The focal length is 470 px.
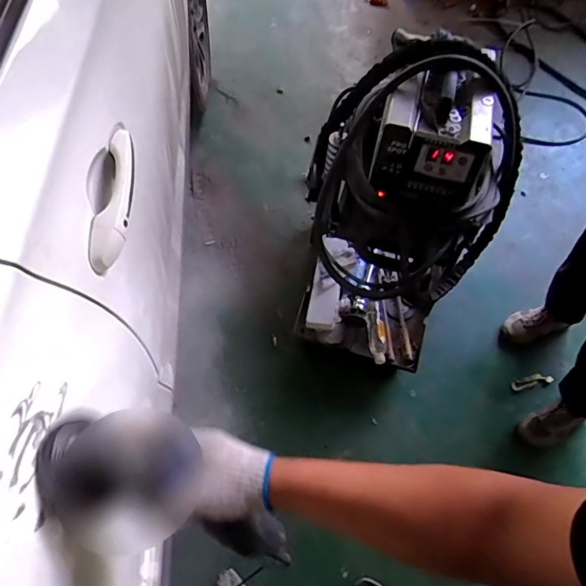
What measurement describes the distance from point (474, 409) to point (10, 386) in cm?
138.9

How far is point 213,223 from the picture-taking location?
6.024ft

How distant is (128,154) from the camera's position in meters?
0.687

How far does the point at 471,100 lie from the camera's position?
96.4 centimetres

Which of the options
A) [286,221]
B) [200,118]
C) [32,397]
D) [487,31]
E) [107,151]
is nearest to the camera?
[32,397]

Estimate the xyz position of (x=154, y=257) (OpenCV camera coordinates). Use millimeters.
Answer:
(-257, -65, 868)

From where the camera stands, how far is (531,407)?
4.903 ft

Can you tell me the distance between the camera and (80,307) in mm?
557

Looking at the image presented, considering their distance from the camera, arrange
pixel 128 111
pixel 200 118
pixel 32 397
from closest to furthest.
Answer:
pixel 32 397 → pixel 128 111 → pixel 200 118

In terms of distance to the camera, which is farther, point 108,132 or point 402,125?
point 402,125

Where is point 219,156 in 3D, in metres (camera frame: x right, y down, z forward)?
(-0.312, -0.578, 1.982)

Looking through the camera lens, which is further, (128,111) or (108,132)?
(128,111)

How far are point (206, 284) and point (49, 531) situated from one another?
1.135 m

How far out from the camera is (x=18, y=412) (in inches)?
17.47

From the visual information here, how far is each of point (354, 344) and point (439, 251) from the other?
0.519 m

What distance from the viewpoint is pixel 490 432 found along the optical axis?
149.2 centimetres

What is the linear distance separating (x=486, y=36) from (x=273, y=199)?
4.664 feet

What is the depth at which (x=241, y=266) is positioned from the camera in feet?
5.356

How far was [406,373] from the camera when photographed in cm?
152.0

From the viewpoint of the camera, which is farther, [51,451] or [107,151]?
[107,151]

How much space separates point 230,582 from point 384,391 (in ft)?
2.313

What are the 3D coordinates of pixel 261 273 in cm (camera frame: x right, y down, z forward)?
(-10.6, -6.5, 159.5)

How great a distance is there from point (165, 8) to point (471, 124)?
73.5cm
